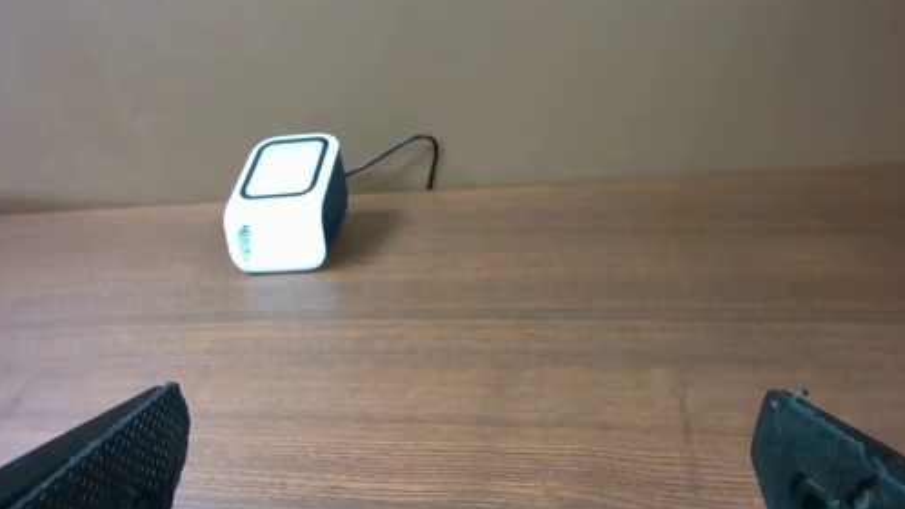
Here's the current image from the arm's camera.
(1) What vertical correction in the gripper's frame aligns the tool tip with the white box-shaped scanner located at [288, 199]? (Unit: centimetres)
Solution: Shift 13.7 centimetres down.
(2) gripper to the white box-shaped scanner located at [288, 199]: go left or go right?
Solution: Hmm, left.
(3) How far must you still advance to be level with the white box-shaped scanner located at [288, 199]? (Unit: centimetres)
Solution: I'd say 38.5 centimetres.
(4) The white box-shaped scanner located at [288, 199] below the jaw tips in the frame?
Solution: No.
